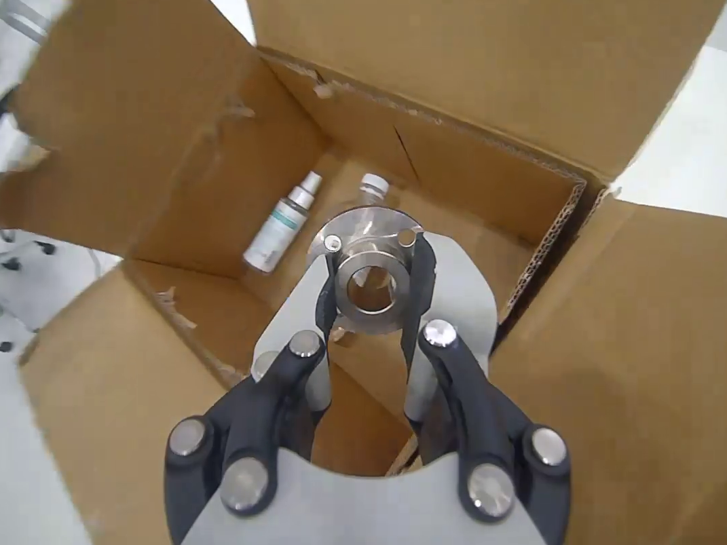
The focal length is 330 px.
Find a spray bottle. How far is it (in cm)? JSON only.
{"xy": [283, 221], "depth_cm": 39.2}
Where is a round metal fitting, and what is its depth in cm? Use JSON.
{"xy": [368, 287], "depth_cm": 13.5}
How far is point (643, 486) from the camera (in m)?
0.105
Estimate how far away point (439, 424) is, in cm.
7.7
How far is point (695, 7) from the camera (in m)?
0.105
